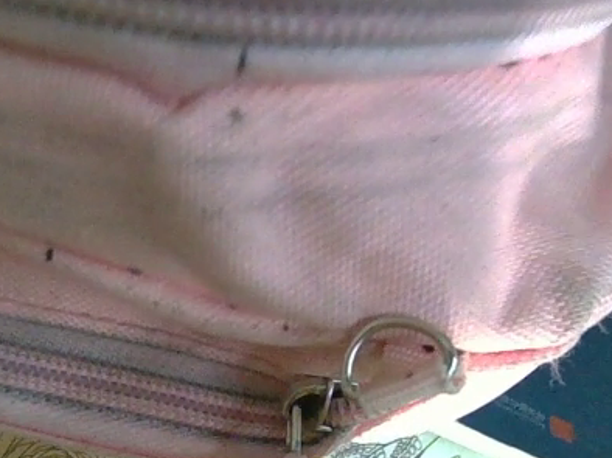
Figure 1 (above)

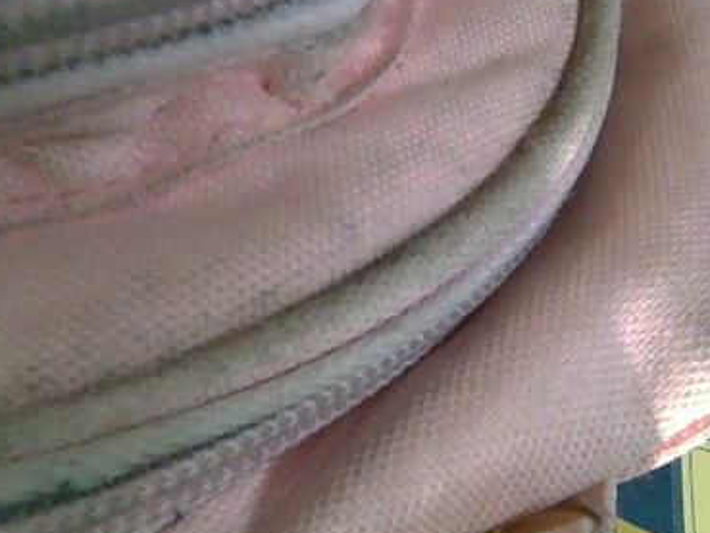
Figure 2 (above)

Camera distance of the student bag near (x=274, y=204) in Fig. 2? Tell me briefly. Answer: Approximately 3.1 inches.
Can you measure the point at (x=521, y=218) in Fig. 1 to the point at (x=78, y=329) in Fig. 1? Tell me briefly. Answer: roughly 2.3 inches
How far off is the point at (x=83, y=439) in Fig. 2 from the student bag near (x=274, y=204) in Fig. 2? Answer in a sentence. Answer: That's roughly 1.1 inches.
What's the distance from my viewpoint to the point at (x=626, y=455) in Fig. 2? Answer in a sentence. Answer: I'd estimate 2.9 inches.
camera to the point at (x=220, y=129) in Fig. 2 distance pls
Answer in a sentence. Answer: That's 3.2 inches.
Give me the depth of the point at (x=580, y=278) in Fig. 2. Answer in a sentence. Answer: The point at (x=580, y=278) in Fig. 2 sits about 3.1 inches away.
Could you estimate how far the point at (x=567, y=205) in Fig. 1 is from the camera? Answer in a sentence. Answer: I'd say 3.2 inches.
